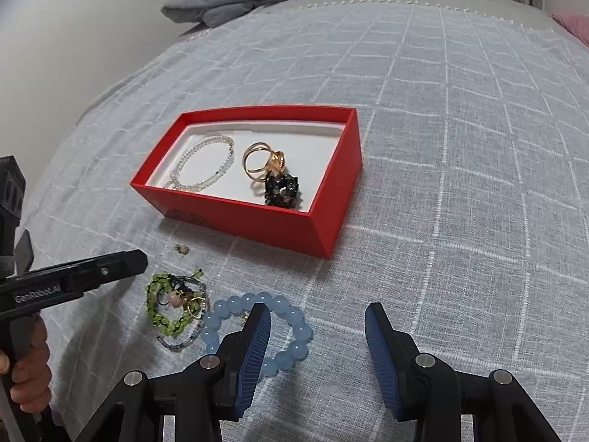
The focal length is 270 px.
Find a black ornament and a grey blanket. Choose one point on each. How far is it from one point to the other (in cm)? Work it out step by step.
Black ornament: pixel (279, 188), depth ≈ 16.5 cm
Grey blanket: pixel (507, 227), depth ≈ 16.5 cm
Gap across the image ≈ 16.8 cm
Depth gap = 16.5 - 16.5 = 0.0 cm
Straight-line distance = √(gap across the image² + depth gap²) = √(16.8² + 0.0²) = 16.8 cm
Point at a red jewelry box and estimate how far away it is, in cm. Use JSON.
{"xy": [311, 231], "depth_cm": 15.5}
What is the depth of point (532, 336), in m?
0.12
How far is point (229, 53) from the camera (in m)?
0.45
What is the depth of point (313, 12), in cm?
53.2
